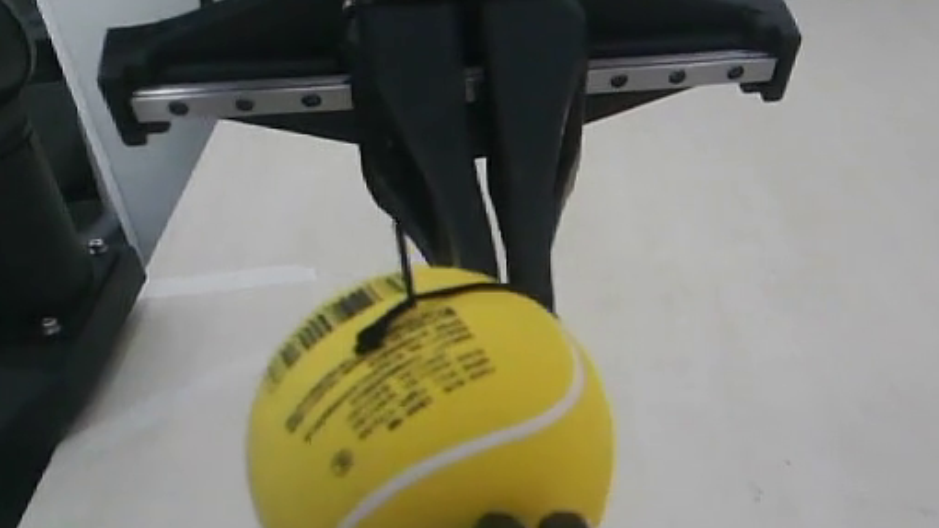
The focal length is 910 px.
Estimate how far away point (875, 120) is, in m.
0.645
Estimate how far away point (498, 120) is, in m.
0.185
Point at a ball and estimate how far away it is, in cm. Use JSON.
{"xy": [470, 416], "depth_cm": 11.7}
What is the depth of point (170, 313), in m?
0.518
